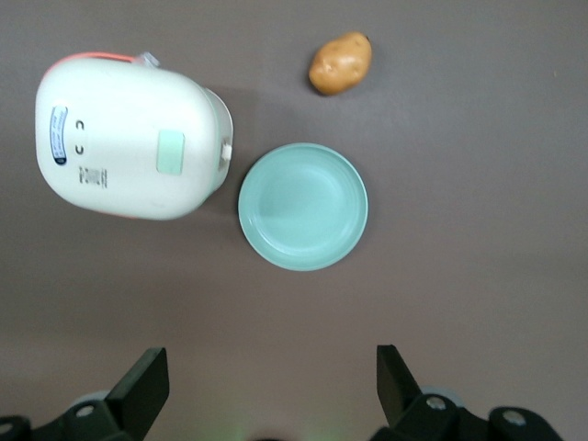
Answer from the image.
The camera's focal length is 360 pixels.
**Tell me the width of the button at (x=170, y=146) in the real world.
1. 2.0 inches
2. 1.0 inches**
2

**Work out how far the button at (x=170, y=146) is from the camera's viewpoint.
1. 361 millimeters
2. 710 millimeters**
1

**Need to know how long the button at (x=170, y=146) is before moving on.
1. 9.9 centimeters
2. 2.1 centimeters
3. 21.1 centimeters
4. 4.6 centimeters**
4

